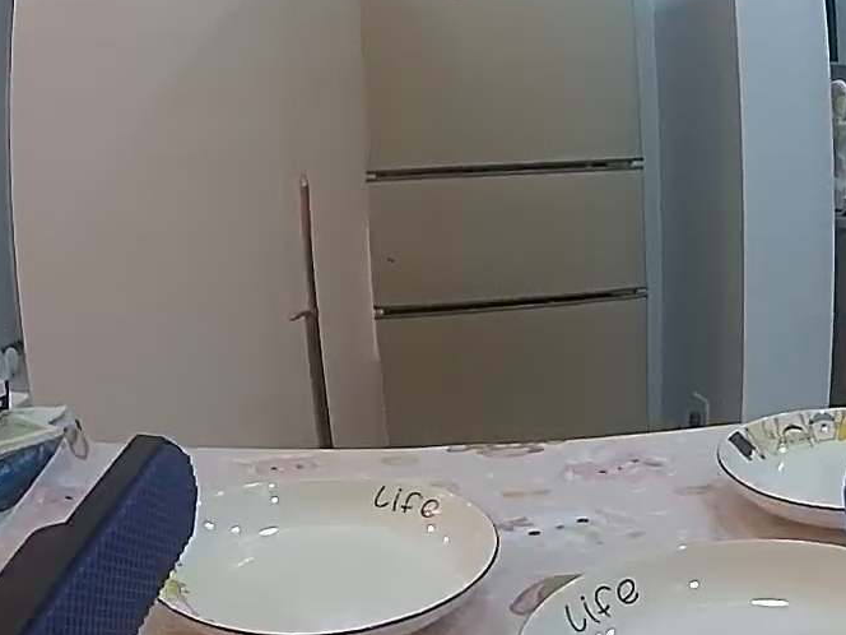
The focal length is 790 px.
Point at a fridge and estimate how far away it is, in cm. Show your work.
Position in the image: (498, 12)
Edges: (367, 105), (639, 95)
Size in the image = √((639 - 367)² + (105 - 95)²) = 272 px
Physical size ≈ 50.6 cm
Depth = focal length · physical size / size in the image = 790 · 50.6 / 272 = 147.0 cm
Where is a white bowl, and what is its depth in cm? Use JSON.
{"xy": [321, 565], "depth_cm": 42.4}
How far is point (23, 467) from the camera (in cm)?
48.5
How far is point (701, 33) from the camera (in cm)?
175.8
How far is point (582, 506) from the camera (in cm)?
50.8
